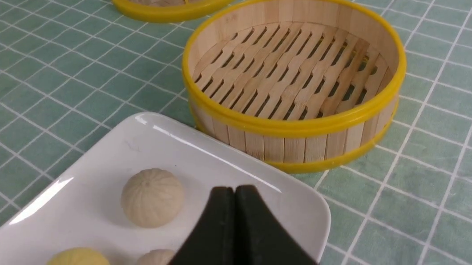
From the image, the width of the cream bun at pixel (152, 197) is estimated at 5 centimeters.
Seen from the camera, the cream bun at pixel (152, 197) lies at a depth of 33 centimeters.
